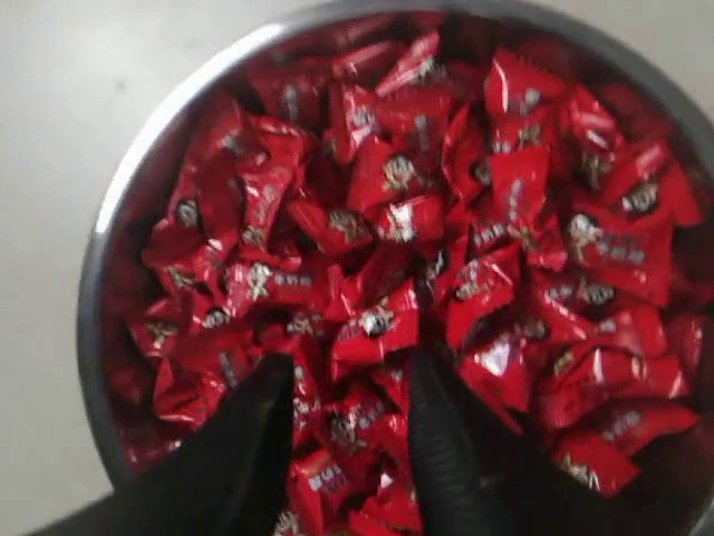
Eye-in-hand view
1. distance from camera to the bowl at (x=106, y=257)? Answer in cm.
~21.1 centimeters
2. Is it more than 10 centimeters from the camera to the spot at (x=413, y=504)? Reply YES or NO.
YES
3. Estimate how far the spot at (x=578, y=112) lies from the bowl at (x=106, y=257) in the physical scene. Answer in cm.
~18.1 centimeters
